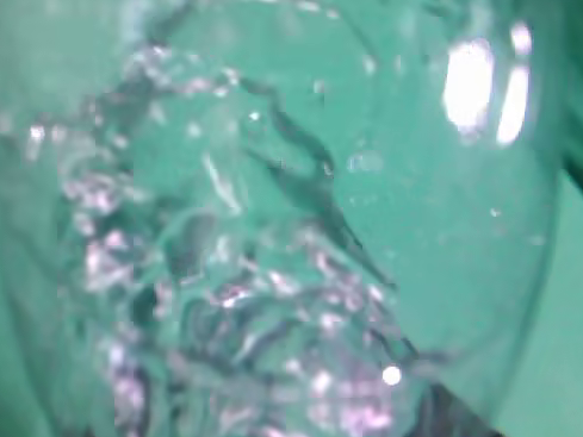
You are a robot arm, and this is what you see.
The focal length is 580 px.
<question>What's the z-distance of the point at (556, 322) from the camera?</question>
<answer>13.4 inches</answer>
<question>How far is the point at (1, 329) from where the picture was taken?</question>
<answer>7.9 inches</answer>
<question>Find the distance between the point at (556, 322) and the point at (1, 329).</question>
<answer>11.4 inches</answer>
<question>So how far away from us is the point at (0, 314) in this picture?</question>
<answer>7.9 inches</answer>
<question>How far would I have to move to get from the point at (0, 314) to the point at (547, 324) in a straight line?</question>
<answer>11.1 inches</answer>
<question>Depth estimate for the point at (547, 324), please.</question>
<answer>13.3 inches</answer>
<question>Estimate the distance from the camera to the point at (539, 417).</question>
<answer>12.1 inches</answer>
